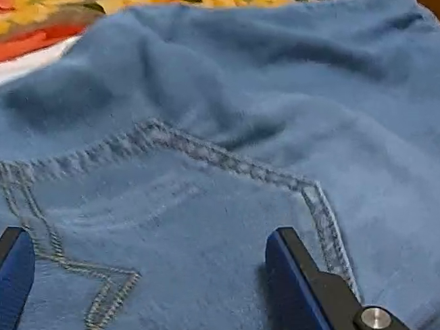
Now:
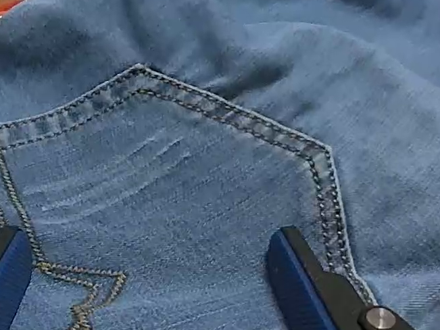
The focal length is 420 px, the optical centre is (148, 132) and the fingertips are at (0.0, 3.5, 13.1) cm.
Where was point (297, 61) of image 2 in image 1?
[290, 123]
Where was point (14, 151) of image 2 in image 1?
[39, 183]
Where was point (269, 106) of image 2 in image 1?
[265, 155]
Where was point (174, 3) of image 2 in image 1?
[187, 72]
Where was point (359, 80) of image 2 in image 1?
[343, 140]
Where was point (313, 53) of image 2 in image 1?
[304, 117]
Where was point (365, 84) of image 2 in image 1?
[348, 143]
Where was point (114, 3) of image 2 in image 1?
[135, 68]
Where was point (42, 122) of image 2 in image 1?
[65, 161]
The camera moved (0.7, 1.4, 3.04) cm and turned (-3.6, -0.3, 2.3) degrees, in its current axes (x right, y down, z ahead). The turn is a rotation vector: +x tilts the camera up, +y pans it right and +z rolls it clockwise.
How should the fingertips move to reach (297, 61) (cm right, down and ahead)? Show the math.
Same point in image 1: (290, 123)
Lens distortion: too large to triangulate
Depth ≈ 14.9 cm
Right of the camera ≈ 5.6 cm
Down from the camera ≈ -2.6 cm
Offset = (right, down, depth) - fingertips = (5.6, -2.6, 14.9) - (0.0, 3.5, 13.1) = (5.6, -6.1, 1.8) cm
Between the fingers? no
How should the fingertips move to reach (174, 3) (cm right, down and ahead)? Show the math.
Same point in image 1: (187, 72)
Lens distortion: too large to triangulate
Depth ≈ 16.4 cm
Right of the camera ≈ 1.1 cm
Down from the camera ≈ -5.2 cm
Offset = (right, down, depth) - fingertips = (1.1, -5.2, 16.4) - (0.0, 3.5, 13.1) = (1.1, -8.7, 3.3) cm
Between the fingers? no
